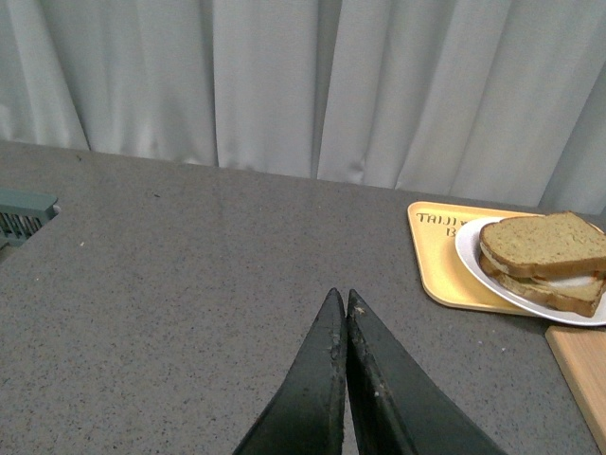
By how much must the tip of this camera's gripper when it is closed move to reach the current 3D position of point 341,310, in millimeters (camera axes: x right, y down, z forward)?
(0, -3, -14)

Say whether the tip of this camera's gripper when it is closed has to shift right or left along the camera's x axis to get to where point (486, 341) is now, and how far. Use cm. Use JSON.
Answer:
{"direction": "right", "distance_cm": 19.4}

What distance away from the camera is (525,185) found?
0.637 m

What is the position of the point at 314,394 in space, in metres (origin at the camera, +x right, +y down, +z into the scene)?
(0.002, 0.027, 0.063)

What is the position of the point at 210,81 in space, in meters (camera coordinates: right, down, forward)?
(-0.153, -0.251, 0.626)

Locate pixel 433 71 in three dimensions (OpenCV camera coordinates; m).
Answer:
(0.189, -0.234, 0.545)

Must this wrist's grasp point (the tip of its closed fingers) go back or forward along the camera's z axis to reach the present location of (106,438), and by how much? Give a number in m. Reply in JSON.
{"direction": "forward", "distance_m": 0.203}

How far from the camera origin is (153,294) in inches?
17.26

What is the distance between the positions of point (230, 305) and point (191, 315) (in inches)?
1.72

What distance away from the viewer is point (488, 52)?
1.678 feet

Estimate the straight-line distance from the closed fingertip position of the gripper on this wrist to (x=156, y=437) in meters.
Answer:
0.284

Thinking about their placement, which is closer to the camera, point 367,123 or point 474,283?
point 474,283

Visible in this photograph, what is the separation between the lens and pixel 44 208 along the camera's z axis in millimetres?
565

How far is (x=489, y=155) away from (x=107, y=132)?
26.99 inches

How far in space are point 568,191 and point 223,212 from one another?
1.932 feet

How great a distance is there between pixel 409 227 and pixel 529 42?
0.301 metres

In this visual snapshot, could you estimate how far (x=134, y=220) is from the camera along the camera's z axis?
556 millimetres

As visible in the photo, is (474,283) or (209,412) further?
(474,283)

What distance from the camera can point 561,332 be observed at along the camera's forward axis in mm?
413

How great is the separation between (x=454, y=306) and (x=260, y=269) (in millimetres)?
240

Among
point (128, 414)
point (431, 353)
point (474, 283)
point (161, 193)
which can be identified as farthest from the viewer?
point (161, 193)

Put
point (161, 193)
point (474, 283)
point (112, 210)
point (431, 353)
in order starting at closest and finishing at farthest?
point (431, 353) < point (474, 283) < point (112, 210) < point (161, 193)

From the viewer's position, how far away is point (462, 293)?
18.43 inches

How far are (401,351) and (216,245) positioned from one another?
0.468 metres

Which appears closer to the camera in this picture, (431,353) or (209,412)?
(209,412)

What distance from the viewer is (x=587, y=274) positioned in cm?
43.5

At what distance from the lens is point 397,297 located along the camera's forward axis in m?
0.463
